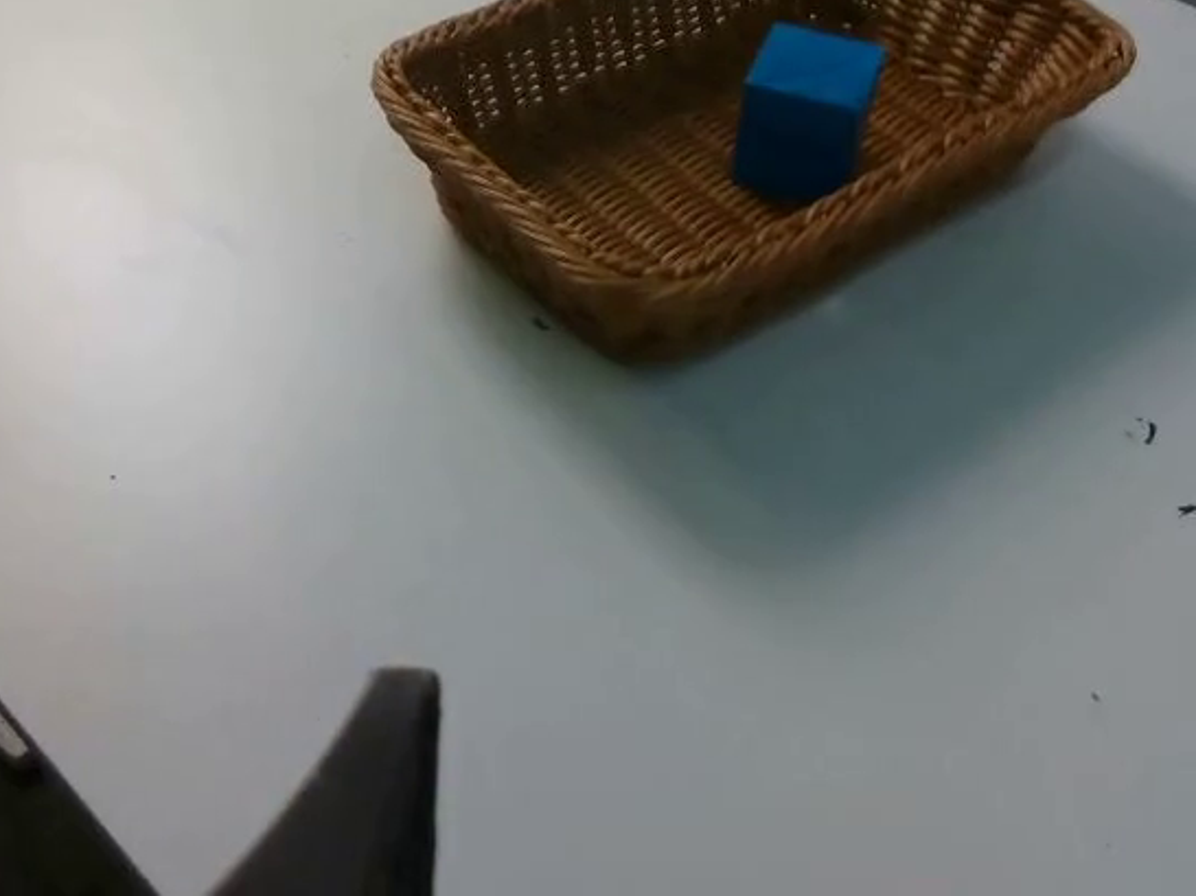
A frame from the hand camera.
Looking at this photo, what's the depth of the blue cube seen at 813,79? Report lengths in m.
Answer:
0.53m
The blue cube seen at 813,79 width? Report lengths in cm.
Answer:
5cm
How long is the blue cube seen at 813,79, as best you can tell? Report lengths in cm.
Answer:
7cm
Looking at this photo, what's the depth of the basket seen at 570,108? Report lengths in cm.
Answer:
60cm
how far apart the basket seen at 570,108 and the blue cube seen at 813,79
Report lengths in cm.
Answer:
12cm
